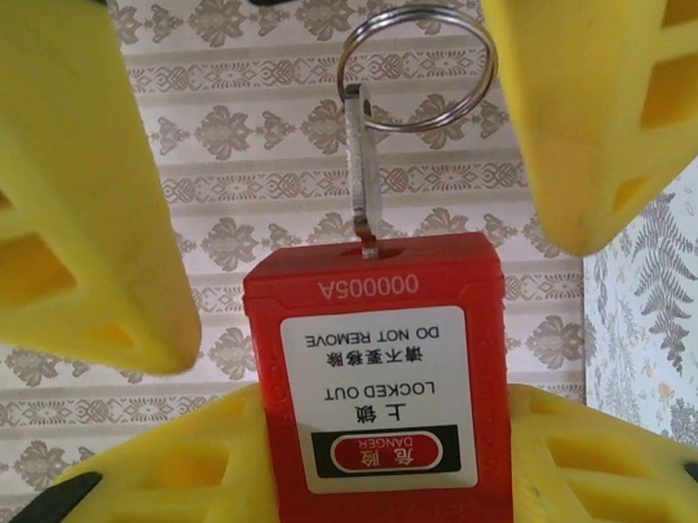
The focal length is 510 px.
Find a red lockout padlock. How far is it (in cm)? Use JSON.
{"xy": [378, 395], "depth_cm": 7.4}
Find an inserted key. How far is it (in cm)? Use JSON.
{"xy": [361, 176], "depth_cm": 8.5}
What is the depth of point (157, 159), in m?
0.64
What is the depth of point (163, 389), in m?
0.66
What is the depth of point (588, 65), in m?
0.07
